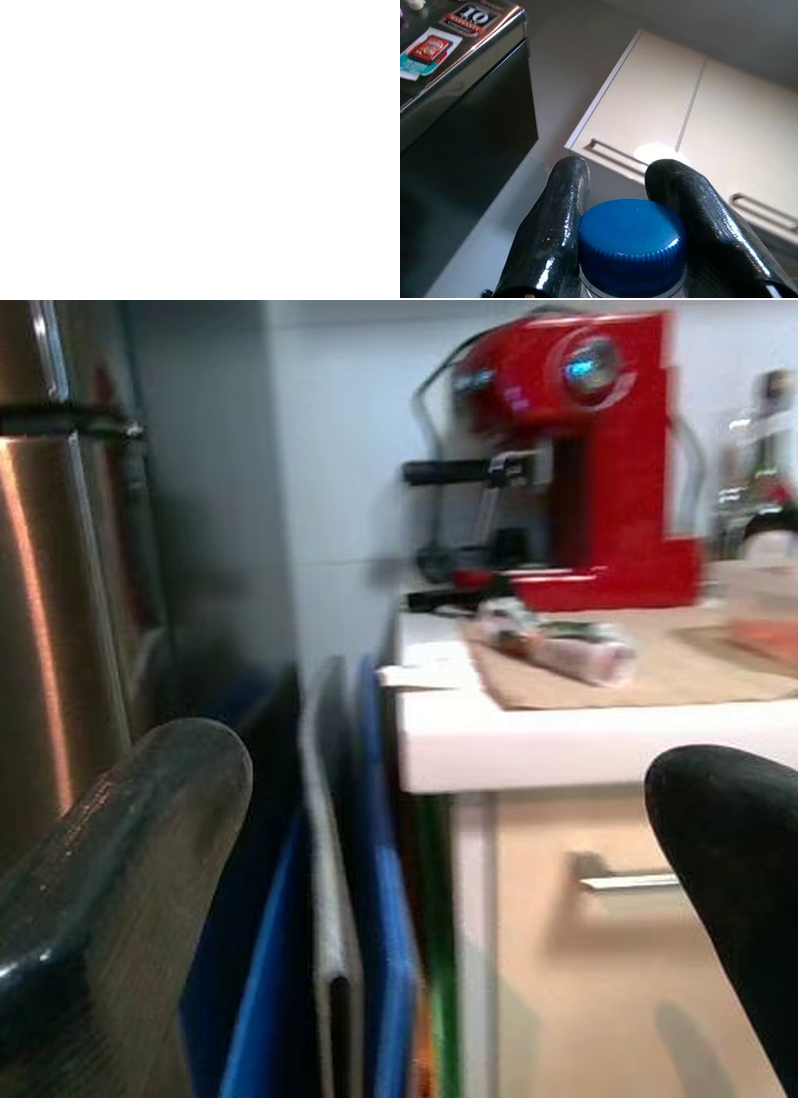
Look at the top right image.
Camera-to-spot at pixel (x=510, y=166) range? Approx. 867 millimeters.
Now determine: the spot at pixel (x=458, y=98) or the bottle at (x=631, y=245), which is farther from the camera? The spot at pixel (x=458, y=98).
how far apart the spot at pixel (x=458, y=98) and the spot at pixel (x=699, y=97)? Approx. 738 millimeters.
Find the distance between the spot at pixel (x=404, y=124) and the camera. Approx. 392 millimeters.
